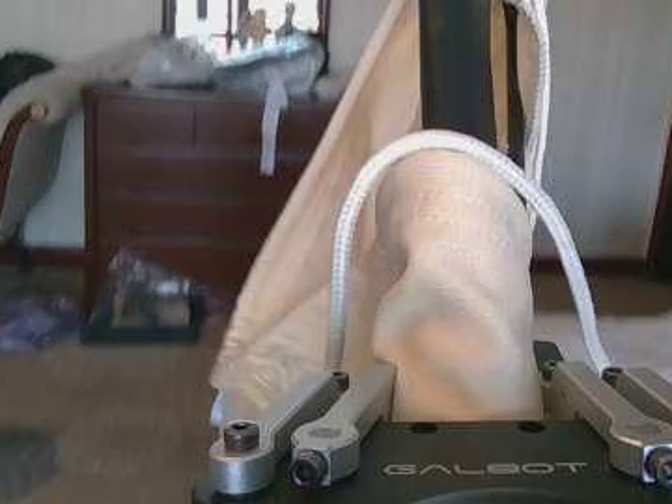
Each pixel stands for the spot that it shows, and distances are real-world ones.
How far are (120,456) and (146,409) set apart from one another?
9.75 inches

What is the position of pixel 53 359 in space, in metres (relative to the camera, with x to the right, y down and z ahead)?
(-0.952, 0.358, 2.664)

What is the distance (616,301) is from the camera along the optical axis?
11.317 ft

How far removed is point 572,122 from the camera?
3558mm

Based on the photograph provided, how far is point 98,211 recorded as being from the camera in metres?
2.955

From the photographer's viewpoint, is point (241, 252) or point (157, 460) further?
point (241, 252)

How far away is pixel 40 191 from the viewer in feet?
10.334

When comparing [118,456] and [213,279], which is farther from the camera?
[213,279]

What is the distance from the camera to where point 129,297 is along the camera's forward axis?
2952 mm

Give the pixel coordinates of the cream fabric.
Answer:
(439, 273)

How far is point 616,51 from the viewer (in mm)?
3461

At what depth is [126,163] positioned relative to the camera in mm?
2911

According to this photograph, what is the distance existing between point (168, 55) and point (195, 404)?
1318 millimetres

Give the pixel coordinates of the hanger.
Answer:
(458, 12)

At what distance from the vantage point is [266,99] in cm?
284.5

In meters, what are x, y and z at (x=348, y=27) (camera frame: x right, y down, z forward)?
(0.057, -1.026, 3.294)

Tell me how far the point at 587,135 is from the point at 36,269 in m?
2.669

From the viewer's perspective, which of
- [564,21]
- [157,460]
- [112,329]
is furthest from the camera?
[564,21]

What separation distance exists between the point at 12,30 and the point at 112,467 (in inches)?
77.65
